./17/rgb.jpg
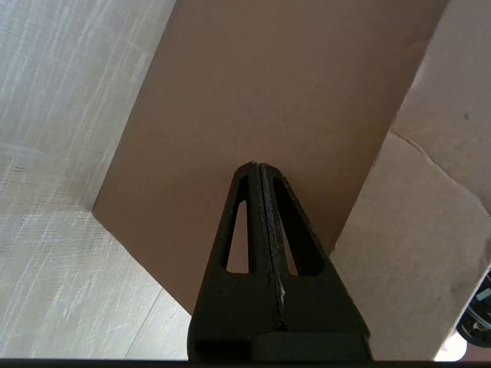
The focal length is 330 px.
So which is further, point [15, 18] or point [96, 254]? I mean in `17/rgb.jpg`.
Point [96, 254]

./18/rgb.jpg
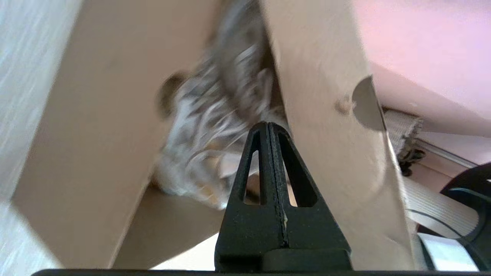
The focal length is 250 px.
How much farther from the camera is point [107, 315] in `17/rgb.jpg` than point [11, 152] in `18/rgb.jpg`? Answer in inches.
1.8 in

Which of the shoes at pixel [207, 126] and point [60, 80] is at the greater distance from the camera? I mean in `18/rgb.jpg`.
The shoes at pixel [207, 126]

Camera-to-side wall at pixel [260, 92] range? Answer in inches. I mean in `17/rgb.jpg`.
5.3 in

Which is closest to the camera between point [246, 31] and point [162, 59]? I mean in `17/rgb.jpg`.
Point [246, 31]

